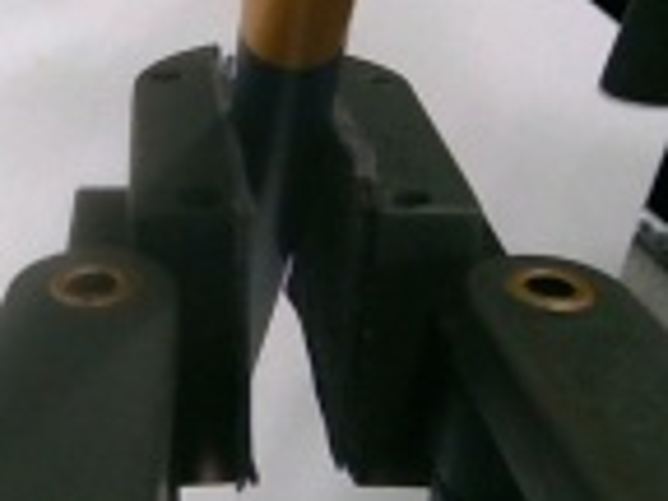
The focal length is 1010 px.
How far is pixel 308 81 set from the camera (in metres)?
0.097

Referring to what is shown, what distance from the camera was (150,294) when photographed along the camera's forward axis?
79 millimetres

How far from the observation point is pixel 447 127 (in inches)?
15.01

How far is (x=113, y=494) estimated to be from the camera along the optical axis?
0.198 ft

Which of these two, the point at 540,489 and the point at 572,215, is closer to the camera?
the point at 540,489

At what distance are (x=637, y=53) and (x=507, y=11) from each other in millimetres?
324

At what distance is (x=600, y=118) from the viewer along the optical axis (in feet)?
1.484

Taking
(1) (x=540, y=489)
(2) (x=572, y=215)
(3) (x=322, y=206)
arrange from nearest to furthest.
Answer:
(1) (x=540, y=489) → (3) (x=322, y=206) → (2) (x=572, y=215)

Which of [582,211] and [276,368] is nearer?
[276,368]

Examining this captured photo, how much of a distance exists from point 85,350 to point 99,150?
0.212 m

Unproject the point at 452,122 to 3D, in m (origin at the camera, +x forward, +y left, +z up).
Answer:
(0.387, -0.043, 0.048)

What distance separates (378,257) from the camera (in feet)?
0.288

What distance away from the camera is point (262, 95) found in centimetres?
9.8

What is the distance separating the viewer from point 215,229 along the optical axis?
86 millimetres

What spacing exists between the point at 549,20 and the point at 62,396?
1.459 feet

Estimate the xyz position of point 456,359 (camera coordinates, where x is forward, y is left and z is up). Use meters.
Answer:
(0.084, -0.010, -0.009)

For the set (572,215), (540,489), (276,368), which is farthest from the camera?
(572,215)

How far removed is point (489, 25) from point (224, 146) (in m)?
0.368

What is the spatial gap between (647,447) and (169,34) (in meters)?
0.277

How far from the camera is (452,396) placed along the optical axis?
8.9 centimetres

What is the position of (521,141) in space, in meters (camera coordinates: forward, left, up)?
(0.405, -0.072, 0.043)

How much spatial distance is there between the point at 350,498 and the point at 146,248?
185 millimetres
